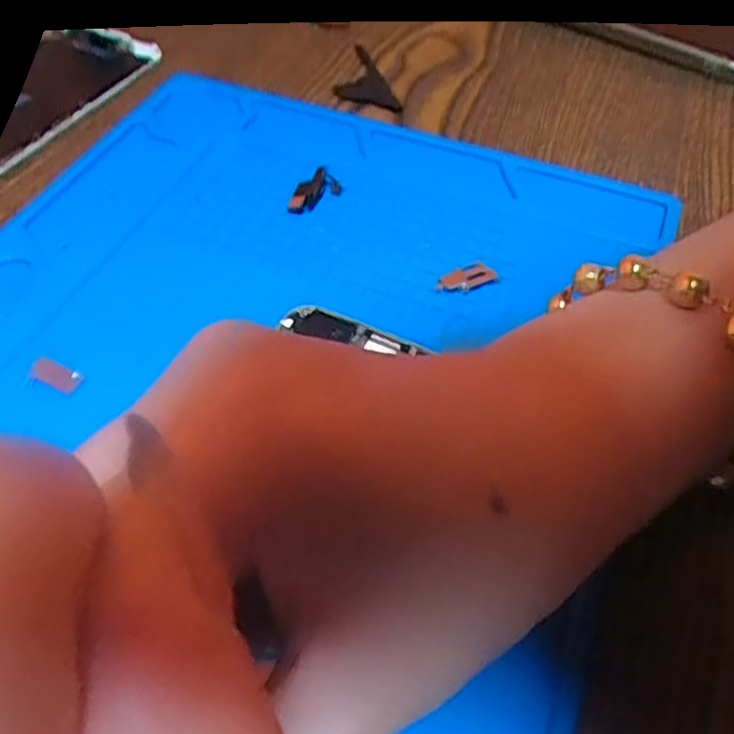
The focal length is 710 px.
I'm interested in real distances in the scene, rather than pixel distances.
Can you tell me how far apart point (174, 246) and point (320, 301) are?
0.196 ft

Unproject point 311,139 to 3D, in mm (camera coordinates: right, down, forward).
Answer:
(-23, -95, 299)

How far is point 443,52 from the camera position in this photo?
1.147 feet

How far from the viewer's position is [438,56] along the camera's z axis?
1.140 feet

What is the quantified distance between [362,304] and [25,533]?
0.19 meters

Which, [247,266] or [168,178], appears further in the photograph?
[168,178]

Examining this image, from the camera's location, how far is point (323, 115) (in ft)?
1.03

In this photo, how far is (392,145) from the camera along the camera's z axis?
299mm

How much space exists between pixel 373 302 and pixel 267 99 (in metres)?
0.13

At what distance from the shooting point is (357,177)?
0.28m

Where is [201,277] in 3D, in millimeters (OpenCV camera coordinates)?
(-59, -32, 254)

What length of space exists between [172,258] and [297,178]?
61mm

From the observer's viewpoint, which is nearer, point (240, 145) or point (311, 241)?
point (311, 241)

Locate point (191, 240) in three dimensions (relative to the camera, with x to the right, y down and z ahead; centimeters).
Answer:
(-6.5, -4.7, 26.4)

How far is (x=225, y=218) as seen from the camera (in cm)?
27.0

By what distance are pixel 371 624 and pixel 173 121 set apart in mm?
259

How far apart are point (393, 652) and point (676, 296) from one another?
3.81 inches

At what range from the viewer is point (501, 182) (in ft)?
0.94

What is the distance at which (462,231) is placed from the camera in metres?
0.27

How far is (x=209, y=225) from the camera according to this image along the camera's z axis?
0.883 ft

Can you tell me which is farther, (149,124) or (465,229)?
(149,124)
